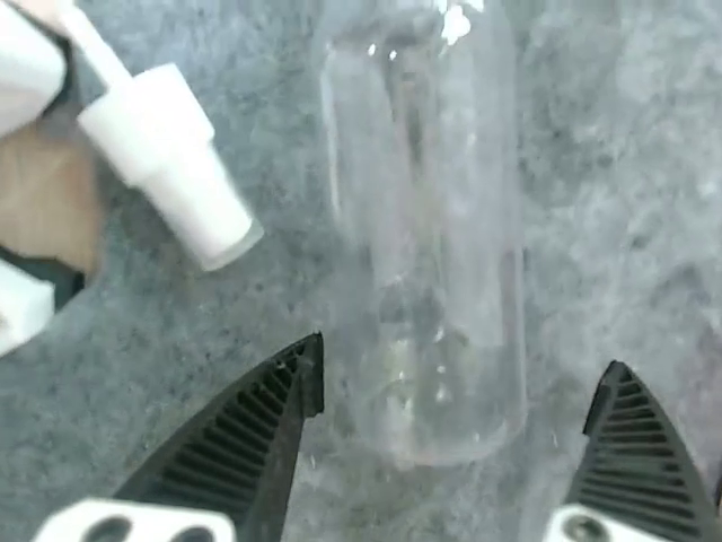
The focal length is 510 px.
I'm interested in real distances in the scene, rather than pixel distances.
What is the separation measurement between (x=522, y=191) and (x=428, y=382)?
0.196 feet

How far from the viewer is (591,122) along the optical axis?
139mm

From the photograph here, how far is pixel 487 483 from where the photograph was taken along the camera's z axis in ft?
0.508

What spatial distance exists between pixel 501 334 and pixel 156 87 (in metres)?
0.107

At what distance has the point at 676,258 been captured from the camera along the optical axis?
14.9 centimetres

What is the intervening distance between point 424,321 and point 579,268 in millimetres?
47

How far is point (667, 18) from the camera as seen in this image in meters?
0.137

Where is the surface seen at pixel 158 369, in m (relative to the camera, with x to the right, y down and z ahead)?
(-0.057, 0.026, 0.135)

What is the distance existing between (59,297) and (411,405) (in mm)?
96

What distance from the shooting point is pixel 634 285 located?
0.149 m

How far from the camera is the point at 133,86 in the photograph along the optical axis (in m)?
0.105

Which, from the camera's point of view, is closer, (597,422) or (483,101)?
(597,422)

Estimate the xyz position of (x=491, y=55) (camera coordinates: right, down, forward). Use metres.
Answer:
(0.031, -0.056, 0.133)

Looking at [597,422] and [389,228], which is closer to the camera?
[597,422]

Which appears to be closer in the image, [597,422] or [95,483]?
[597,422]

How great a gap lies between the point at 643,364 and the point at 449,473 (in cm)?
6.7

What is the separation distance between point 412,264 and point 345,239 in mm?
20

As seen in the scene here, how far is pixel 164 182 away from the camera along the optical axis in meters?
0.110

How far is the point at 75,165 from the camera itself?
0.125 m

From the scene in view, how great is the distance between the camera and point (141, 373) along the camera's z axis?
135 millimetres

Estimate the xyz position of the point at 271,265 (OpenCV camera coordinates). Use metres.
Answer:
(-0.027, -0.002, 0.134)

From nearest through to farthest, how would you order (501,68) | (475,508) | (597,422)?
1. (597,422)
2. (501,68)
3. (475,508)

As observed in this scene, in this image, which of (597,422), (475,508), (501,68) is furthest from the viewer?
(475,508)
